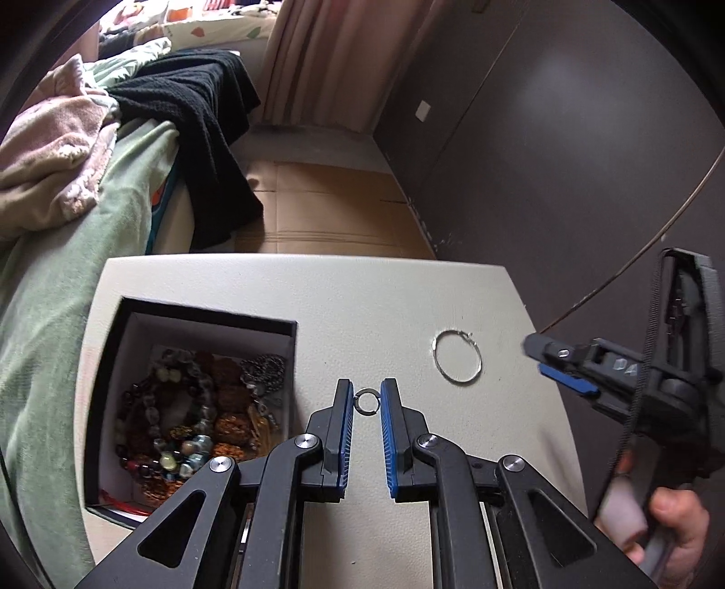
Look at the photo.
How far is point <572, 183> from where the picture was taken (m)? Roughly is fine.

Roughly 0.46 metres

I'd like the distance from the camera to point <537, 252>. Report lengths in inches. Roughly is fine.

Roughly 23 inches

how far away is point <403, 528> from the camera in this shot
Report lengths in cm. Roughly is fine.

Roughly 14 centimetres

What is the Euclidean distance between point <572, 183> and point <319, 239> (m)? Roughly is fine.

Roughly 0.74 metres

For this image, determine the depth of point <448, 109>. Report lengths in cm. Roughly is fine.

Roughly 81 centimetres

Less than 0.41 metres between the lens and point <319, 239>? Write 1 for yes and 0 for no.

0

